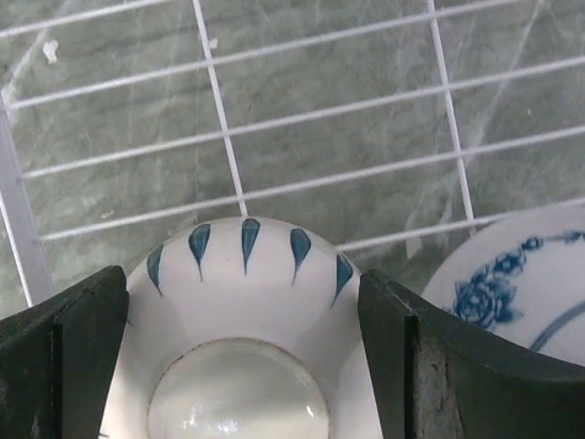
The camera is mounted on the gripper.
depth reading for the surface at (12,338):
82 millimeters
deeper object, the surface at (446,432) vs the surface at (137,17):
The surface at (137,17)
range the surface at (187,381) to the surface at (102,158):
128 millimeters
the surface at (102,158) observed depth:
226 millimeters
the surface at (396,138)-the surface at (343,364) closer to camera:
The surface at (343,364)
